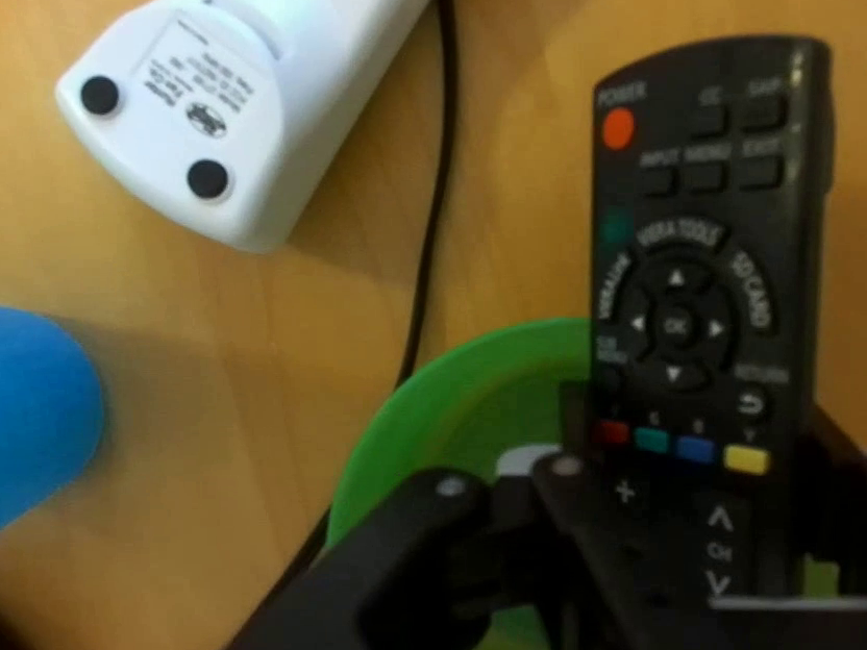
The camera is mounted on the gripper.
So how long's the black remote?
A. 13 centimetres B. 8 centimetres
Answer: B
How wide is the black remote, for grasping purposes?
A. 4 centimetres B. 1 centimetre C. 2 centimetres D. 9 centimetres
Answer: A
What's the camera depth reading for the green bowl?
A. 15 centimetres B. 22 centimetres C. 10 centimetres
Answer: B
